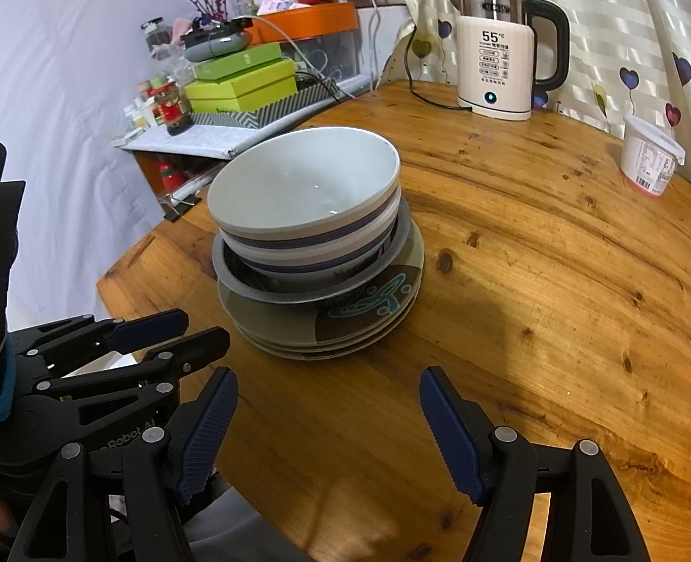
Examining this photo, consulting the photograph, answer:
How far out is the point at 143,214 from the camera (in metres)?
1.001

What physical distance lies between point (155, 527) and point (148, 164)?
1.198 meters

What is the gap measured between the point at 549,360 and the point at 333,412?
14.9 centimetres

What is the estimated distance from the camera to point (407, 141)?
1.280 feet

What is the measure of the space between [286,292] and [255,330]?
3.8 centimetres

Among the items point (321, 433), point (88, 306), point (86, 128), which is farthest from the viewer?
point (88, 306)

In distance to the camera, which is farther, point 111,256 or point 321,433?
point 111,256

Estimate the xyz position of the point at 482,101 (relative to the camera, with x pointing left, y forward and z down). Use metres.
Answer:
(-0.237, 0.429, -0.305)

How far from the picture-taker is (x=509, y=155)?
0.345m

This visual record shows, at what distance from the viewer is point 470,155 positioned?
35.1cm

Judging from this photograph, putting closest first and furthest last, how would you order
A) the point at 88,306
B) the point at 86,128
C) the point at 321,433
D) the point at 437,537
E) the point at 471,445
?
the point at 471,445
the point at 437,537
the point at 321,433
the point at 86,128
the point at 88,306

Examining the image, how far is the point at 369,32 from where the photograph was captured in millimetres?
587

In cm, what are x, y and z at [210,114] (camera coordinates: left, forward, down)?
(28.8, 56.6, -36.8)

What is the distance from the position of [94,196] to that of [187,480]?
117.9cm

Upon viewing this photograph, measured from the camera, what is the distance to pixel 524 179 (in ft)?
1.013

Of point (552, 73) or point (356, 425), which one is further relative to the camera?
point (552, 73)

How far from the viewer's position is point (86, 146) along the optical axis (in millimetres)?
704

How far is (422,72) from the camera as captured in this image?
623mm

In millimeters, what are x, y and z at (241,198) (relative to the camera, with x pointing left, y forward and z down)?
(66, 187, -53)

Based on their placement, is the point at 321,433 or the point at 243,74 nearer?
the point at 321,433

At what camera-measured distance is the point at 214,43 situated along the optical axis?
0.447 meters

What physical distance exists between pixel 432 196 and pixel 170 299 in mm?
274

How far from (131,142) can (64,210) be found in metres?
0.347
